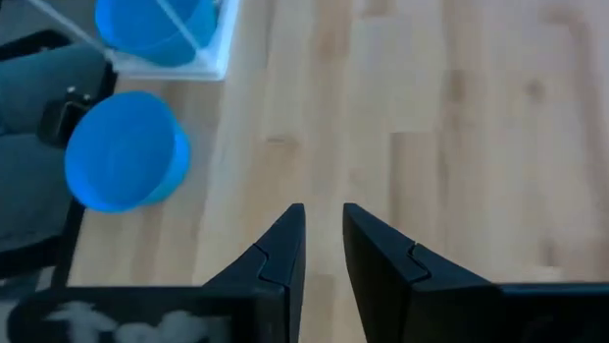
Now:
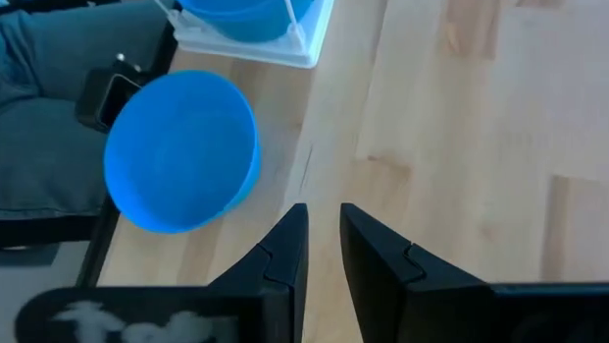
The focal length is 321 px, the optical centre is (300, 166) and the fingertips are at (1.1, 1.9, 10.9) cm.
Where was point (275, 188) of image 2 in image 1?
[201, 174]
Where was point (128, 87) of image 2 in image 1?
[79, 112]
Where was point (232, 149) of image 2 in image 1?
[165, 149]
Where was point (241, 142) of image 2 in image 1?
[168, 142]
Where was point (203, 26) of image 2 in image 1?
[133, 58]
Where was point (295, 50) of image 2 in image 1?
[207, 68]
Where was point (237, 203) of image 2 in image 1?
[172, 188]
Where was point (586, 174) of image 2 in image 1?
[412, 129]
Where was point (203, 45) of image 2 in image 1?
[136, 72]
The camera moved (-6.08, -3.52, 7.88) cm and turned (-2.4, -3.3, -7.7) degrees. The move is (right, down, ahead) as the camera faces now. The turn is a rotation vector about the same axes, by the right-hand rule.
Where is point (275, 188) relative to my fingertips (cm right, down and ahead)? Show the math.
Match in image 1: (201, 174)
Lens distortion: small
Corrected for the turn = (201, 174) rotated by (2.4, 3.3, 7.7) degrees = (222, 149)
Disparity in x = 222 - 275 = -53 px
Pixels from centre = 222 - 300 = -78 px
Depth = (focal length * move right - pixels from centre * move ahead) / disparity = (321 * (-6.08) - (-78) * 7.88) / (-53) = (-1951.68 - (-614.64)) / (-53) = -1337.04 / (-53) = 25.2 cm
Right of the camera = (x - centre x) * depth / focal length = (275 - 300) * 25.2 / 321 = -2.0 cm
Down from the camera = (y - centre y) * depth / focal length = (188 - 166) * 25.2 / 321 = 1.7 cm
Offset = (right, down, depth) - fingertips = (-2.0, 1.7, 25.2) - (1.1, 1.9, 10.9) = (-3.1, -0.2, 14.3) cm
Would closing now pinch that exact spot? no
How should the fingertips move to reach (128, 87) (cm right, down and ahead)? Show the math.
Match in image 1: (79, 112)
Lens distortion: small, but the shift is too small to rely on once the turn is undone
Estimated depth: about 25.6 cm
Right of the camera = (x - centre x) * depth / focal length = (128 - 300) * 25.6 / 321 = -13.7 cm
Down from the camera = (y - centre y) * depth / focal length = (87 - 166) * 25.6 / 321 = -6.3 cm
Offset = (right, down, depth) - fingertips = (-13.7, -6.3, 25.6) - (1.1, 1.9, 10.9) = (-14.8, -8.2, 14.7) cm
Would closing now pinch that exact spot? no
